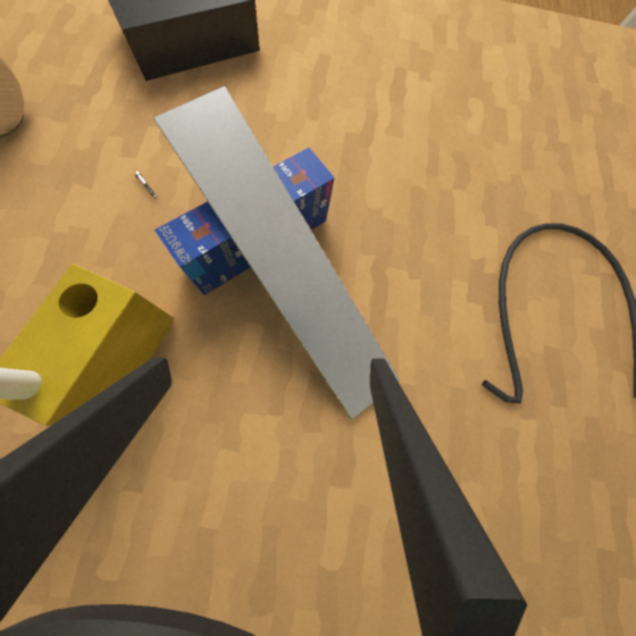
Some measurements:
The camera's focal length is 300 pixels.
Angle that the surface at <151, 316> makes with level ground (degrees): 90
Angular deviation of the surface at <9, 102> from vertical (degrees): 0
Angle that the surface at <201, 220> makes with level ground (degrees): 0
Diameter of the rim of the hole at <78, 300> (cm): 2
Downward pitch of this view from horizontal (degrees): 74
